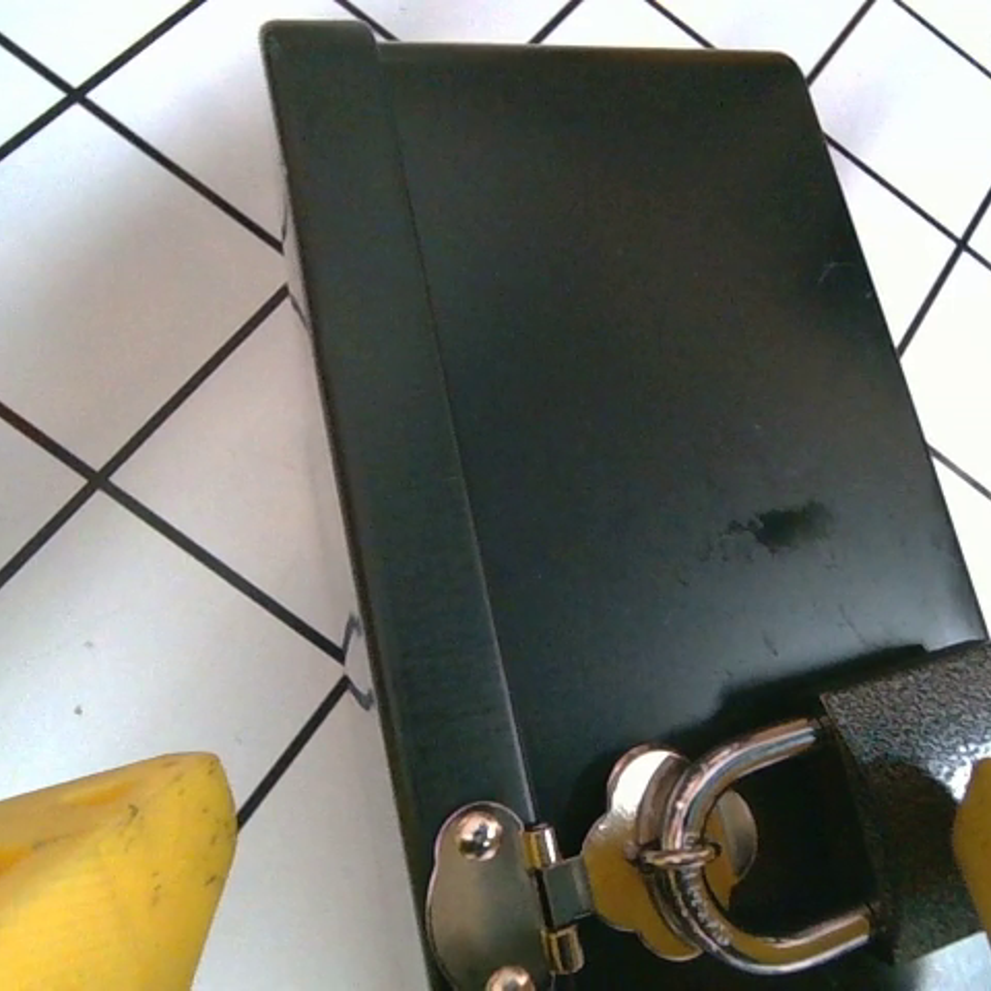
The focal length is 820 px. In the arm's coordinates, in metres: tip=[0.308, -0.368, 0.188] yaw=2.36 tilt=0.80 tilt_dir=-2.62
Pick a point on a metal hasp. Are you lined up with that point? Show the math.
Metal hasp: pixel (488, 888)
Spot straight below the gripper: (598, 797)
Offset right in the picture ~ -0.012 m
Offset up in the picture ~ -0.009 m
Picture right, in the arm's axes = (cos(yaw), sin(yaw)) = (cos(2.36), sin(2.36)) = (-0.710, 0.704)
Picture up, in the arm's axes = (-sin(yaw), cos(yaw)) = (-0.704, -0.710)
Move = offset right * picture right + offset up * picture up = -0.012 * (-0.710, 0.704) + (-0.009) * (-0.704, -0.710) = (0.015, -0.002) m
Target = tip + move = (0.308, -0.368) + (0.015, -0.002) = (0.323, -0.370) m
Length of the move = sqrt(0.015**2 + (-0.002)**2) = 0.015 m
Lined up (within 0.02 m)? 0.015 < 0.02, so yes
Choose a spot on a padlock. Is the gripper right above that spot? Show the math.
Padlock: pixel (942, 775)
Spot straight below the gripper: (598, 797)
Offset right in the picture ~ 0.040 m
Offset up in the picture ~ 0.002 m
Picture right, in the arm's axes = (cos(yaw), sin(yaw)) = (cos(2.36), sin(2.36)) = (-0.710, 0.704)
Picture up, in the arm's axes = (-sin(yaw), cos(yaw)) = (-0.704, -0.710)
Move = offset right * picture right + offset up * picture up = 0.040 * (-0.710, 0.704) + 0.002 * (-0.704, -0.710) = (-0.030, 0.027) m
Target = tip + move = (0.308, -0.368) + (-0.030, 0.027) = (0.278, -0.341) m
Length of the move = sqrt((-0.030)**2 + 0.027**2) = 0.040 m
Lined up (within 0.02 m)? 0.040 >= 0.02, so no
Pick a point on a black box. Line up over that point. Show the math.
Black box: pixel (632, 372)
Spot straight below the gripper: (598, 797)
Offset right in the picture ~ 0.005 m
Offset up in the picture ~ 0.054 m
Picture right, in the arm's axes = (cos(yaw), sin(yaw)) = (cos(2.36), sin(2.36)) = (-0.710, 0.704)
Picture up, in the arm's axes = (-sin(yaw), cos(yaw)) = (-0.704, -0.710)
Move = offset right * picture right + offset up * picture up = 0.005 * (-0.710, 0.704) + 0.054 * (-0.704, -0.710) = (-0.042, -0.035) m
Target = tip + move = (0.308, -0.368) + (-0.042, -0.035) = (0.266, -0.403) m
Length of the move = sqrt((-0.042)**2 + (-0.035)**2) = 0.055 m
Lined up before the move (within 0.02 m)? 0.055 >= 0.02, so no
